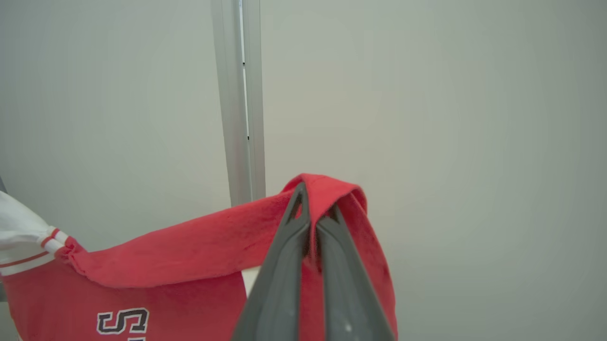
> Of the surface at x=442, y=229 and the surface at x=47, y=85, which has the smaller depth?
the surface at x=442, y=229
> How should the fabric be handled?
Grip firmly but don't yank it.
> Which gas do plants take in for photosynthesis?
Carbon dioxide
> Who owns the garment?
I can't tell who owns it from a photo.
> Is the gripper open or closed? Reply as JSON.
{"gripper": "closed"}
